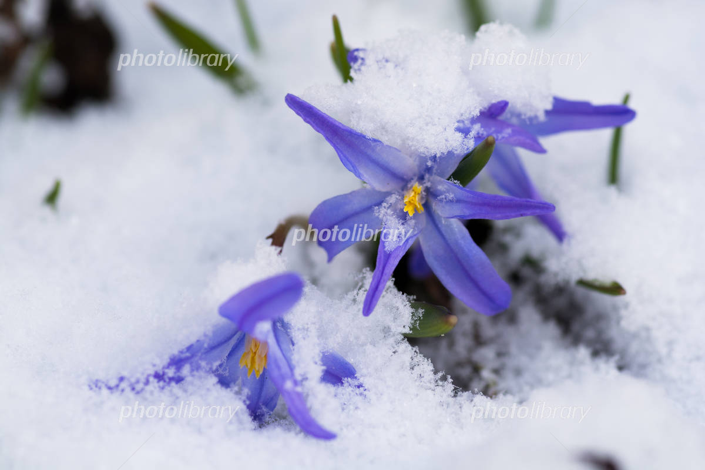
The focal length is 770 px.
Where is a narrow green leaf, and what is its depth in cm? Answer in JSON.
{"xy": [616, 150], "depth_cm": 11.8}
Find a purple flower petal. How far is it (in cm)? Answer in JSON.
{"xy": [358, 149], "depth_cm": 9.6}
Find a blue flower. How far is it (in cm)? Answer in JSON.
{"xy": [412, 212], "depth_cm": 9.8}
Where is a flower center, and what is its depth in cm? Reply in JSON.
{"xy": [254, 356], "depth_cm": 9.4}
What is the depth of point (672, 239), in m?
0.116
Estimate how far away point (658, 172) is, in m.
0.125
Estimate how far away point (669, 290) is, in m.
0.112
